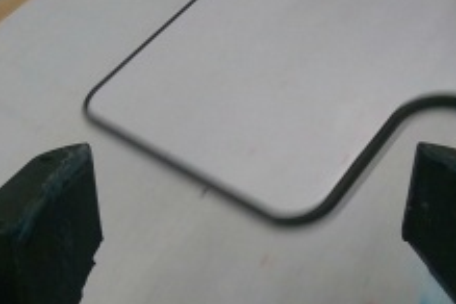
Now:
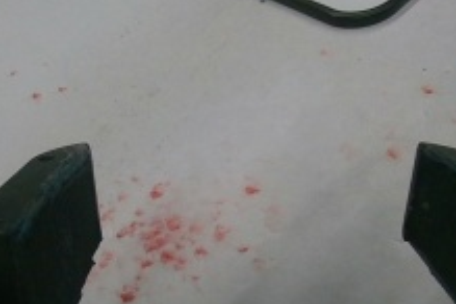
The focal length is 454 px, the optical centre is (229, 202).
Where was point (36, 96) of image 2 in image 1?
out of view
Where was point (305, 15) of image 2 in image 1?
[245, 212]
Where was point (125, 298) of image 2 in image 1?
out of view
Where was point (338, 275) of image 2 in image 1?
out of view
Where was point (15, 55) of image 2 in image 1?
out of view
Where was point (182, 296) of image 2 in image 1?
out of view
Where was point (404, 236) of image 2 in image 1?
on the gripper
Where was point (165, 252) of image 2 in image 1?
out of view
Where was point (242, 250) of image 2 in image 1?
out of view
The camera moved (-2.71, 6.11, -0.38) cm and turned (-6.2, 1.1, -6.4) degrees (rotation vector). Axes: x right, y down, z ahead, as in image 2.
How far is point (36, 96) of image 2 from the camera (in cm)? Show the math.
Same point in image 1: out of view, so can't triangulate
Depth ~ 19.3 cm
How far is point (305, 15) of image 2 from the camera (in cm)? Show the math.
Same point in image 1: (245, 212)
Lens distortion: small
Without the rotation = (245, 212) rotated by (6.2, -1.1, 6.4) degrees = (238, 164)
Disparity in y = 164 - 15 = 149 px
Pixels from centre = 164 - 202 = -38 px
Depth = (focal length * move down - pixels from centre * move ahead) / disparity = (454 * 6.11 - (-38) * (-0.38)) / 149 = (2773.94 - 14.44) / 149 = 2759.5 / 149 = 18.5 cm
